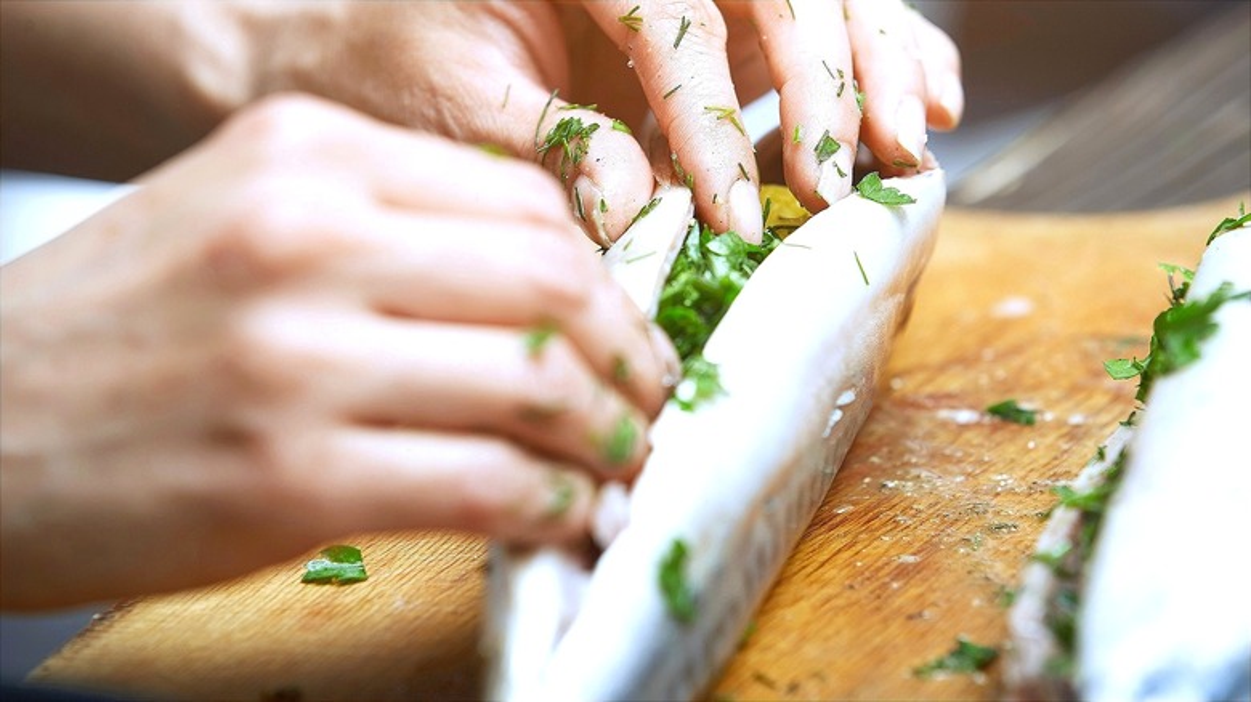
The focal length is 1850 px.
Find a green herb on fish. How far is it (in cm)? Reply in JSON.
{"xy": [677, 584], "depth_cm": 32.6}
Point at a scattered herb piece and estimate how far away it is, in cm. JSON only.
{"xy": [959, 659], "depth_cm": 34.9}
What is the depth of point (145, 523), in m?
0.304
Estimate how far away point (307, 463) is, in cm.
29.3
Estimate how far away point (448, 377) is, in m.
0.296
